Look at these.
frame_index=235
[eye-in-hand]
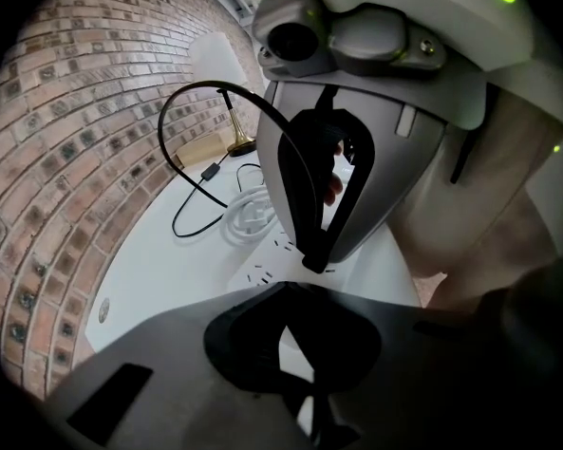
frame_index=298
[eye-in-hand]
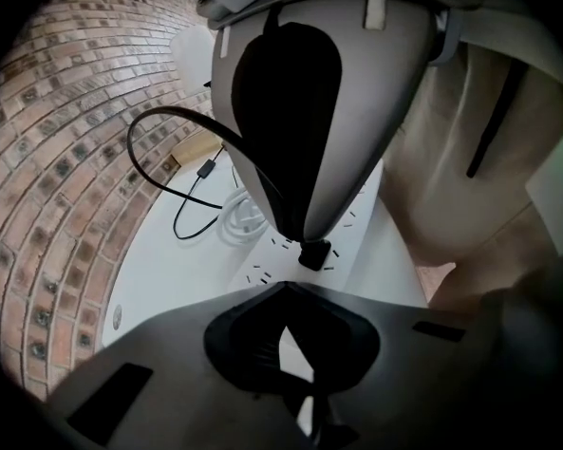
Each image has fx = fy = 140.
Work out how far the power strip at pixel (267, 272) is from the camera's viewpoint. 12.4 cm
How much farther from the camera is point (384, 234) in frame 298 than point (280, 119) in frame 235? 6.5 cm
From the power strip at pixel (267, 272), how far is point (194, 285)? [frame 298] 12.5 cm
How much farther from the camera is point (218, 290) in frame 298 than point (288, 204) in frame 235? 5.3 cm
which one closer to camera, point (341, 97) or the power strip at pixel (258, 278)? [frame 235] point (341, 97)
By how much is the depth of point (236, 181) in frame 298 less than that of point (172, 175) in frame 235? 19.8 cm
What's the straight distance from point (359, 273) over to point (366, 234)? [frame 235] 6.8 cm
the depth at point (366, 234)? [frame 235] 8.5 cm
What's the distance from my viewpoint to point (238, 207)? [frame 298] 16.0 cm
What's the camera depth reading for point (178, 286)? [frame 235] 17.0 cm
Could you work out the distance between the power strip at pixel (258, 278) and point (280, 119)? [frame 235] 12.5 cm
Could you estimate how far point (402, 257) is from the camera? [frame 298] 11.7 cm
